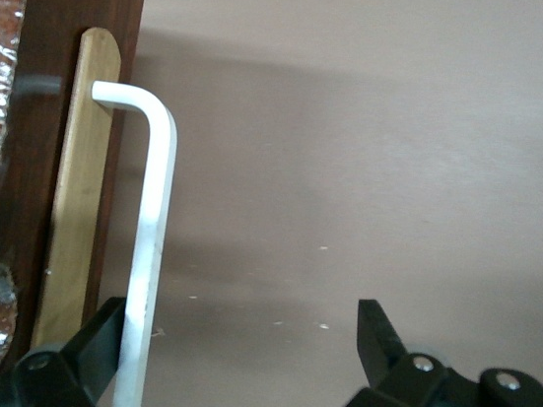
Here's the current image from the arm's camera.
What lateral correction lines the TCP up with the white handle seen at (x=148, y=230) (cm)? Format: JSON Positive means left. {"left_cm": 3.2}
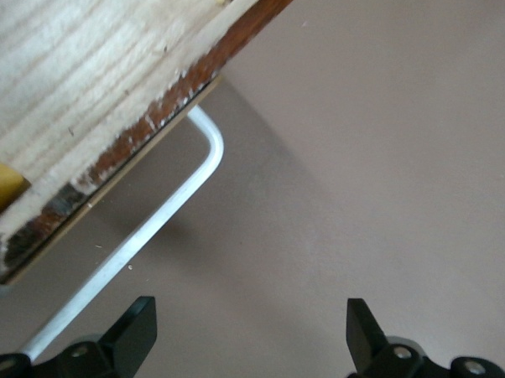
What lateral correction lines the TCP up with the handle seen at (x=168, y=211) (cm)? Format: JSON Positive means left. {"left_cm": 8.6}
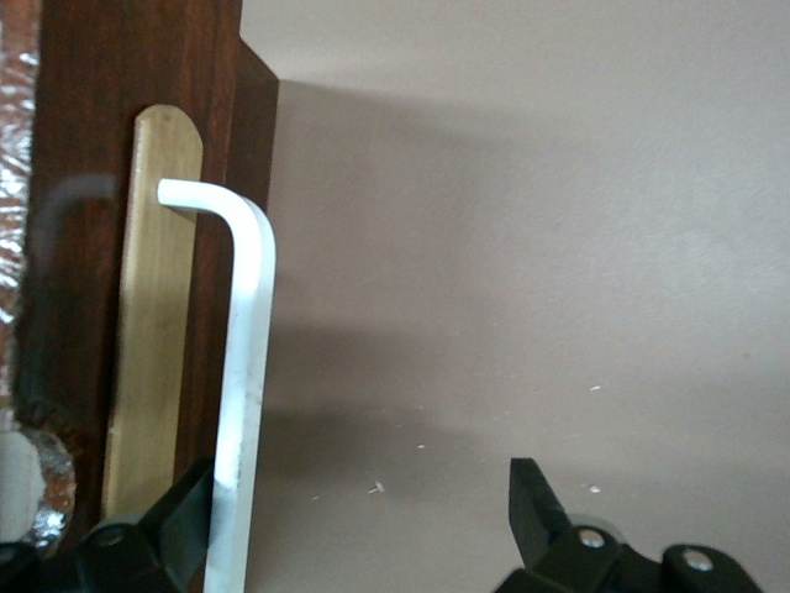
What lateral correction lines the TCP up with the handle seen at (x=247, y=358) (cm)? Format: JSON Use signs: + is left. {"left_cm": 3.1}
